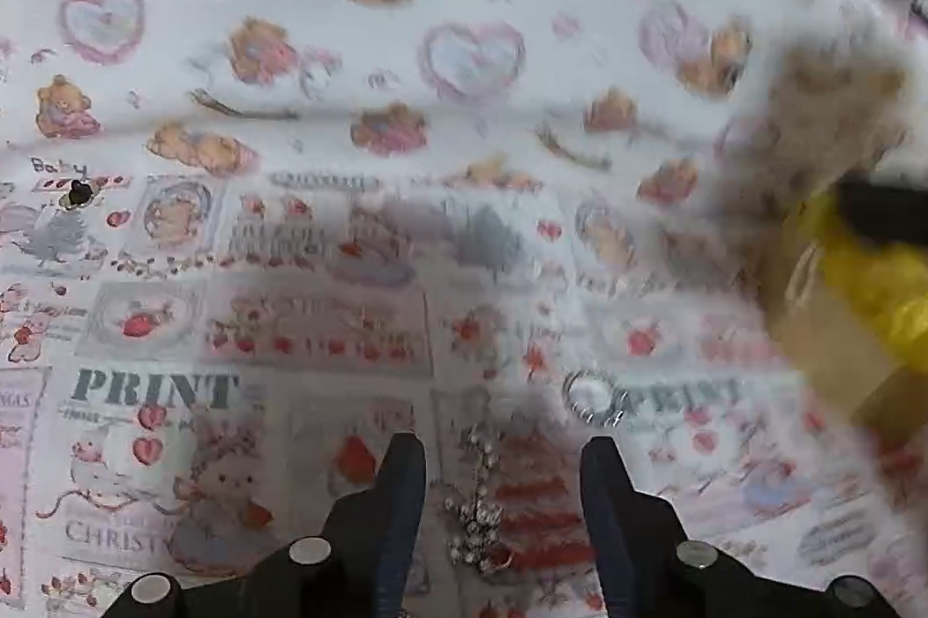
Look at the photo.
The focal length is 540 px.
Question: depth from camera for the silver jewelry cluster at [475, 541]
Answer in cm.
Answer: 13.5 cm

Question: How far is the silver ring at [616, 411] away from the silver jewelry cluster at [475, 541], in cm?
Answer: 6.5 cm

